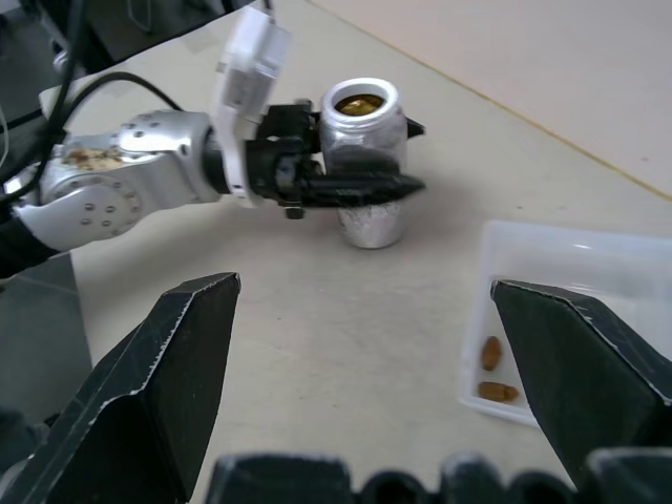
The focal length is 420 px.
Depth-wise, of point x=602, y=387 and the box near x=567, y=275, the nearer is point x=602, y=387.
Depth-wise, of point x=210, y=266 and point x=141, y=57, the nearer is point x=210, y=266.
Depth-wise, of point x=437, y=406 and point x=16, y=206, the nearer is point x=437, y=406.
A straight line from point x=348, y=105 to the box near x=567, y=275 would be 17.7 centimeters long.
